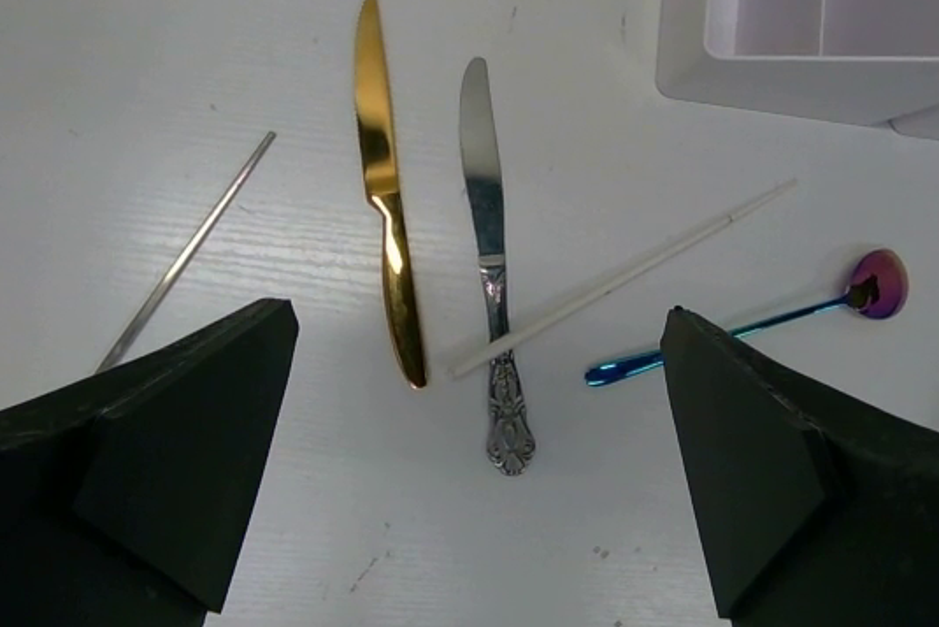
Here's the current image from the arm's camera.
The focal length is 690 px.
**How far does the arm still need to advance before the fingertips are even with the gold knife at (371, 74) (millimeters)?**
226

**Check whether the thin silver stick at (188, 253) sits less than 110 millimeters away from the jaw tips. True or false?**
False.

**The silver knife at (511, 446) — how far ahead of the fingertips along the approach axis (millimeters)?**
70

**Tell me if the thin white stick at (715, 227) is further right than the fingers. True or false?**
True.

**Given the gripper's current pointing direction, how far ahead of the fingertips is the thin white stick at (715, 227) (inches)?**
7.1

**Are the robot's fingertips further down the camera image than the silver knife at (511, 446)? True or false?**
False.

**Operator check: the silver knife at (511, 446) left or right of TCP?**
right

